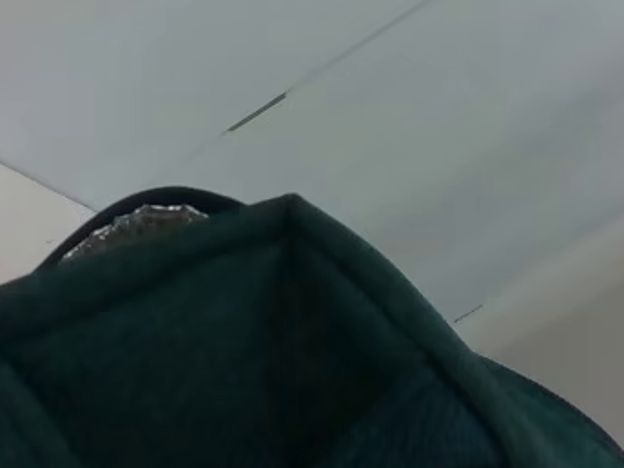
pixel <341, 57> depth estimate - 0.676 m
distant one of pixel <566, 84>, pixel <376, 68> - pixel <566, 84>
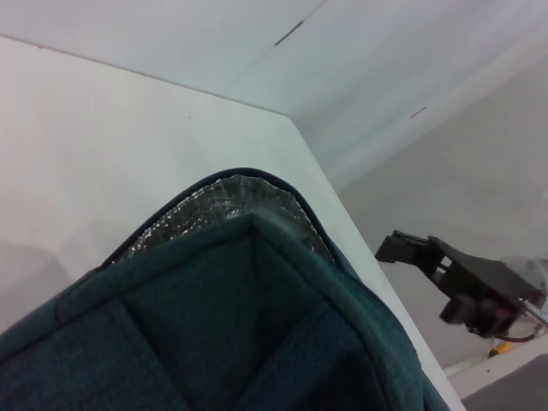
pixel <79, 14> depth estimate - 0.430 m
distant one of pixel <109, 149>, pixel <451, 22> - pixel <451, 22>
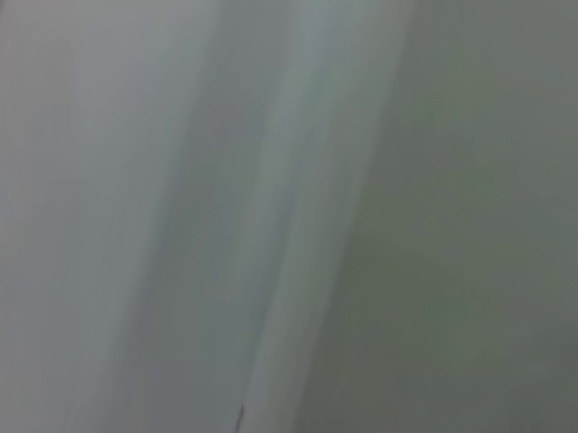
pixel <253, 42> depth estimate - 1.019 m
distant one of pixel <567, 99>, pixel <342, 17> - pixel <567, 99>
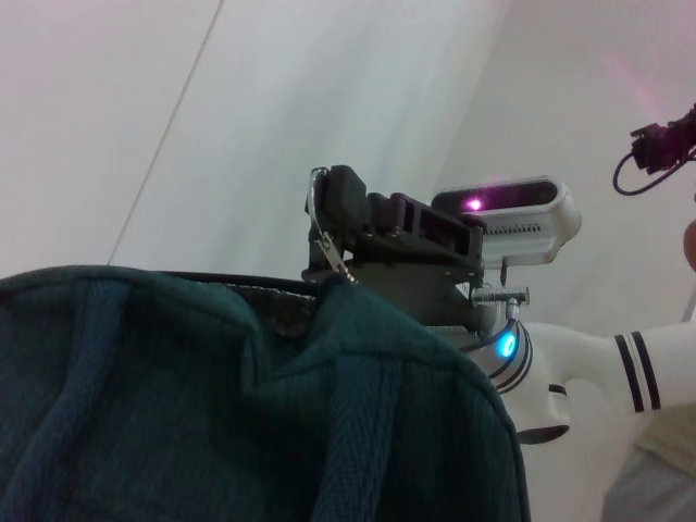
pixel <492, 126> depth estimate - 1.641 m
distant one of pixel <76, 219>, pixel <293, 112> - pixel <293, 112>
